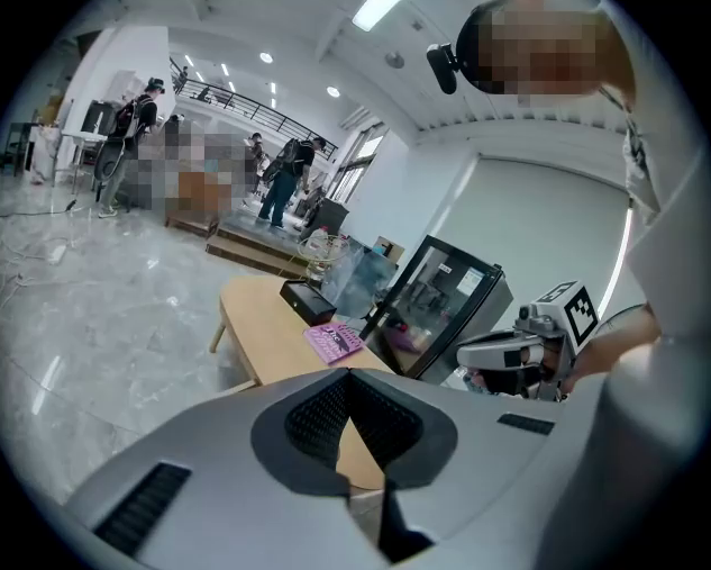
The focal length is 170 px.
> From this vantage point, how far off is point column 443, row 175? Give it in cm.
around 174.0 centimetres
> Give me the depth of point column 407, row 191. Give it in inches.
around 86.2 inches
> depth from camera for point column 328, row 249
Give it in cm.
around 210.3 centimetres
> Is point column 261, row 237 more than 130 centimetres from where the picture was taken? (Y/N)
Y
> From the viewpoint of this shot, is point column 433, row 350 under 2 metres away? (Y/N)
Y
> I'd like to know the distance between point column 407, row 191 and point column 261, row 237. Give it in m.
around 2.149 metres
